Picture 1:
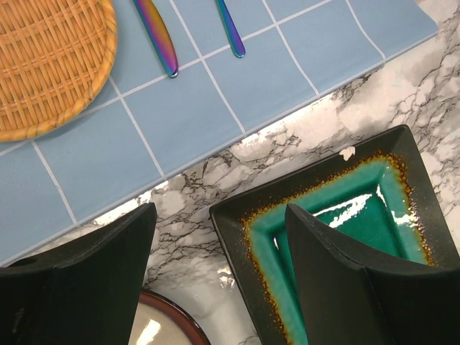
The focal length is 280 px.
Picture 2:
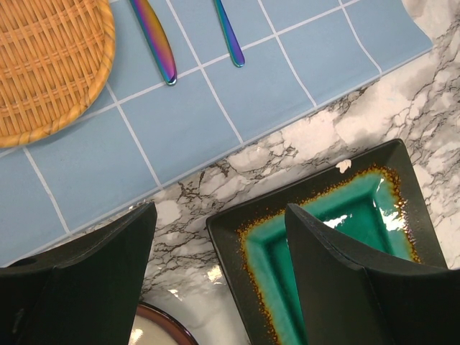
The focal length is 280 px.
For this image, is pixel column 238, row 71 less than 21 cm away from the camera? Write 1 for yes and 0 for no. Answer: 0
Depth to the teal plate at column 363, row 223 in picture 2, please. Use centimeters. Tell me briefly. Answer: 27.9 cm or so.
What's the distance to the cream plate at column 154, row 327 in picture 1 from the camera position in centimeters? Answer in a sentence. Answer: The cream plate at column 154, row 327 in picture 1 sits about 24.3 cm away.
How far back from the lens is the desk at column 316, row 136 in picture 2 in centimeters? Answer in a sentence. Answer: The camera is 28.2 cm from the desk at column 316, row 136 in picture 2.
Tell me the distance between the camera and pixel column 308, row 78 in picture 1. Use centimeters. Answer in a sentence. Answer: The camera is 27.4 cm from pixel column 308, row 78 in picture 1.
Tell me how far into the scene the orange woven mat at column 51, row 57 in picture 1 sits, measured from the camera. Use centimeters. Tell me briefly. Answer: Roughly 23.1 cm.
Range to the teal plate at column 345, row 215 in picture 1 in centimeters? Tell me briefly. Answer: Roughly 27.1 cm from the viewpoint.
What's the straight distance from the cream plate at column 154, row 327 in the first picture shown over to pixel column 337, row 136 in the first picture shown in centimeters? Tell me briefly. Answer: Roughly 24.6 cm.
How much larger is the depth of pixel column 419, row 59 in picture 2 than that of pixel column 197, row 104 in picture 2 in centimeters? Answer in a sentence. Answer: It's 5.1 cm farther away.
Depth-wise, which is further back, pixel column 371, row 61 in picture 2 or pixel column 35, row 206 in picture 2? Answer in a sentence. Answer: Pixel column 371, row 61 in picture 2 is more distant.
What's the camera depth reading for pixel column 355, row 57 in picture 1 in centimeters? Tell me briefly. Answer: About 28.2 cm.
